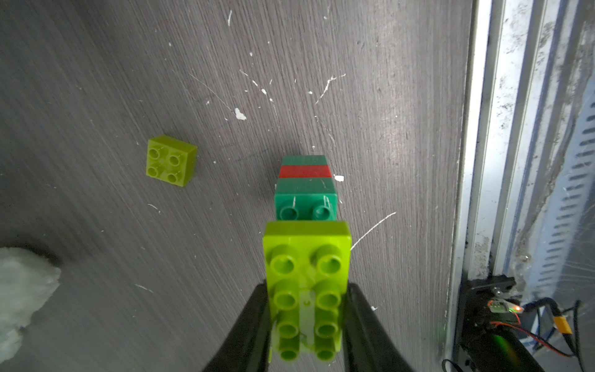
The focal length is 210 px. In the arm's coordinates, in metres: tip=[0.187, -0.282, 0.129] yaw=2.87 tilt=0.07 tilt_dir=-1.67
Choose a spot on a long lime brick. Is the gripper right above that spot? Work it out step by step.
Long lime brick: at (307, 258)
Where the gripper would land: (303, 296)
Gap right in the image ≈ 0.002 m
Gap up in the image ≈ 0.031 m
Image right, in the arm's axes = (cos(yaw), sin(yaw)) = (cos(2.87), sin(2.87)) = (-0.963, 0.268)
Image up, in the arm's axes = (-sin(yaw), cos(yaw)) = (-0.268, -0.963)
Move = gap right × image right + gap up × image up = 0.002 × (-0.963, 0.268) + 0.031 × (-0.268, -0.963) = (-0.010, -0.029) m
Goal = tip + move = (0.187, -0.282) + (-0.010, -0.029) = (0.177, -0.311) m
Distance to move = √((-0.010)² + (-0.029)²) = 0.031 m
Lined up (within 0.02 m)? 0.031 ≥ 0.02, so no
